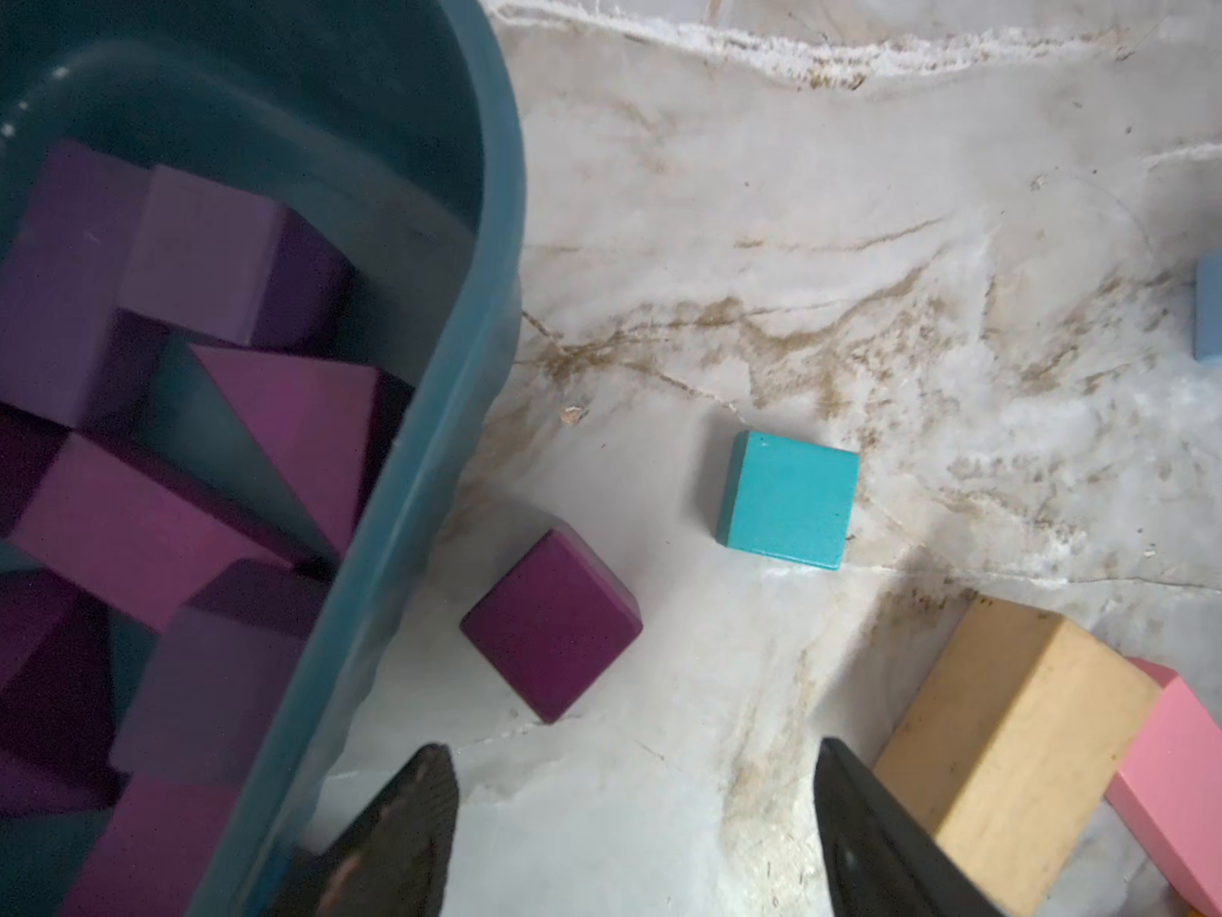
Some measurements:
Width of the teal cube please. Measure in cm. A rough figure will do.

3

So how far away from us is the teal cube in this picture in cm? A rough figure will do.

13

